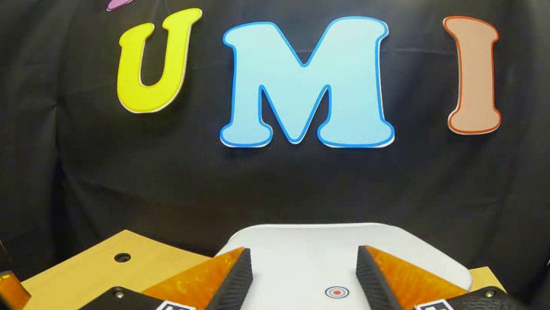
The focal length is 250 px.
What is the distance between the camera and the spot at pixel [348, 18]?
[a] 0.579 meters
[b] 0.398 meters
b

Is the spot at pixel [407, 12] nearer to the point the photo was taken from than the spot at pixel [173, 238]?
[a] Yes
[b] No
a

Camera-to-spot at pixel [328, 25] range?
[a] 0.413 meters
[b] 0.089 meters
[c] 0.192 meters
a

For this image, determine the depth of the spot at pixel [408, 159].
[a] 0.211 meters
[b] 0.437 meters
b

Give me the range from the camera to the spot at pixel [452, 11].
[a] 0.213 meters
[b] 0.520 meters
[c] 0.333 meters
c

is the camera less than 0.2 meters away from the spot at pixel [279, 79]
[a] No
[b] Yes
a

